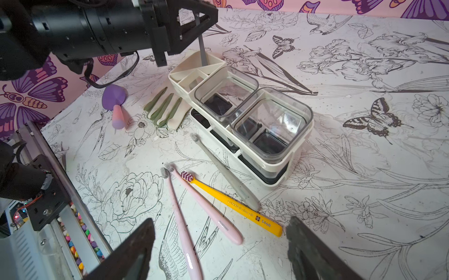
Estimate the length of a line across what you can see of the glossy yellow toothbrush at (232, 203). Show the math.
Real size ~ 18.0 cm
Edges: (179, 172), (281, 232)
Size in the image = sqrt((281 - 179)**2 + (232 - 172)**2) = 118 px
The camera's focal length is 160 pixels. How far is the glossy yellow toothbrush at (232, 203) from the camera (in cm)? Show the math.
Distance = focal length * real size / size in the image = 160 * 18.0 / 118 = 24.4 cm
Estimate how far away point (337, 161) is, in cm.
24.8
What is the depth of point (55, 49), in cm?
17.4
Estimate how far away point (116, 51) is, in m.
0.20
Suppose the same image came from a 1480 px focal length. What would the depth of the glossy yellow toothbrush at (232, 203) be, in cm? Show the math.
Distance = focal length * real size / size in the image = 1480 * 18.0 / 118 = 225.8 cm
